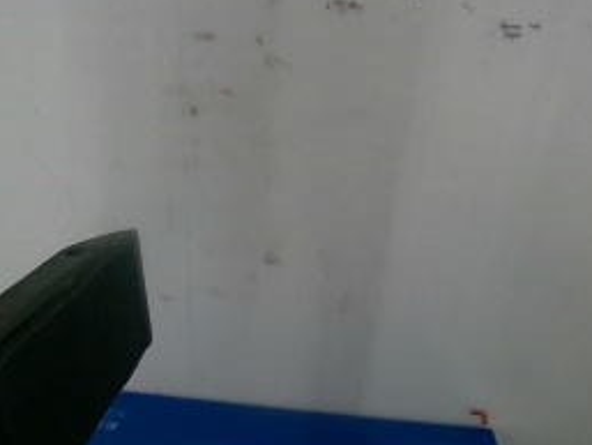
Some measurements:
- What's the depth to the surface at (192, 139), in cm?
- 22.4 centimeters.
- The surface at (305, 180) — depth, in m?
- 0.223 meters.
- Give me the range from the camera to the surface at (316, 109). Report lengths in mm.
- 212 millimeters.
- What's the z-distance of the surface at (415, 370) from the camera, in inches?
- 9.7 inches.
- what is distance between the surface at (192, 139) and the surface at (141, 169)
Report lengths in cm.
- 2.8 centimeters.
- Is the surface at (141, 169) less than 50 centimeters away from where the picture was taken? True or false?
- True.
